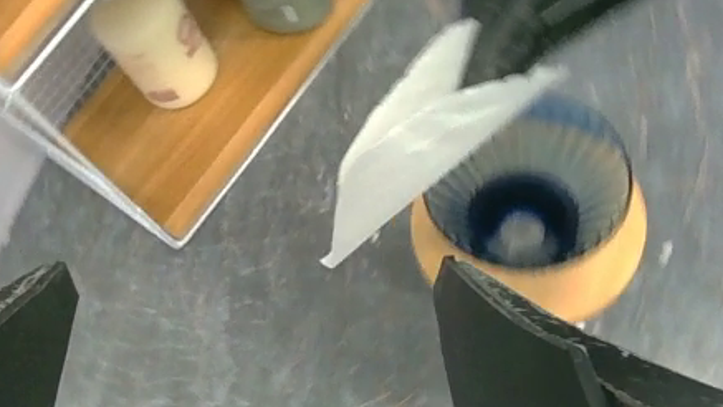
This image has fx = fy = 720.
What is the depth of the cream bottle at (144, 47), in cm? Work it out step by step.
Actual size ≈ 7.4 cm
Edges: (120, 66), (189, 12)
Size in pixels = √((189 − 120)² + (66 − 12)²) = 88 px
Depth = focal length × actual size / size in pixels = 720 × 7.4 / 88 = 60.5 cm
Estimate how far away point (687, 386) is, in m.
0.08
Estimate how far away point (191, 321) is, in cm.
58.6
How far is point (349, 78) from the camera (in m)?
0.64
